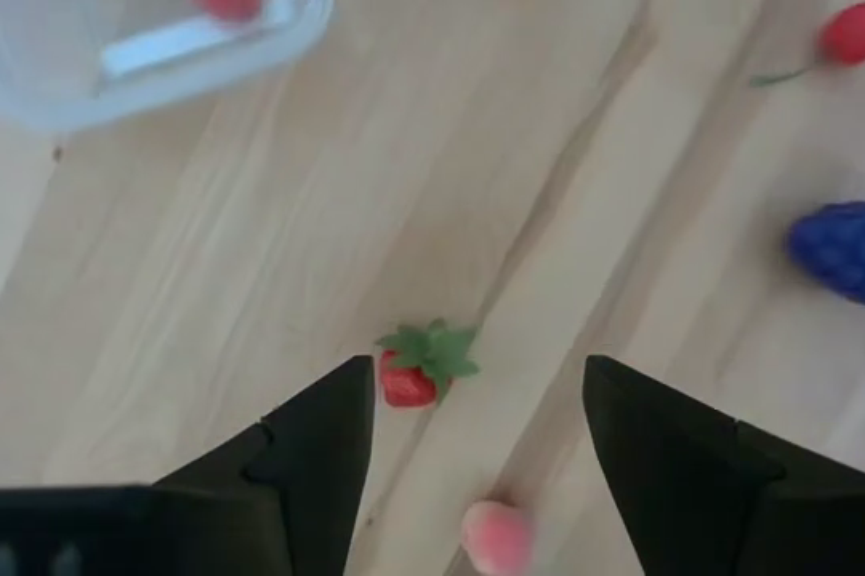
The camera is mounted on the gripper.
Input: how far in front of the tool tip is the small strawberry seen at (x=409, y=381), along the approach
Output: Estimated 9.5 centimetres.
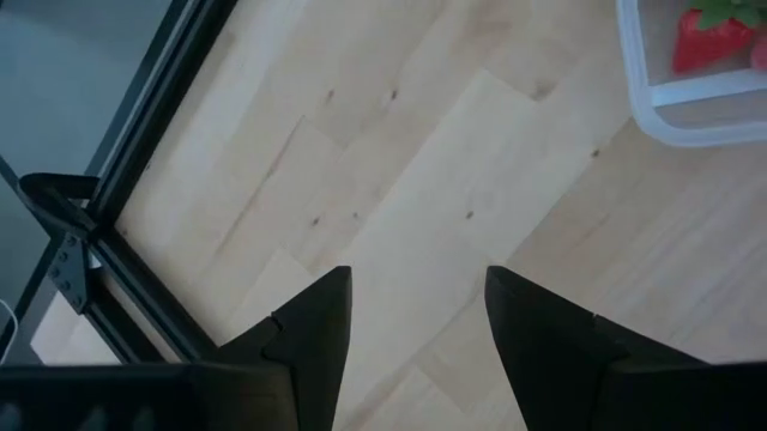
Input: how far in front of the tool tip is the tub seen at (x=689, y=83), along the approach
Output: Estimated 13.3 centimetres.
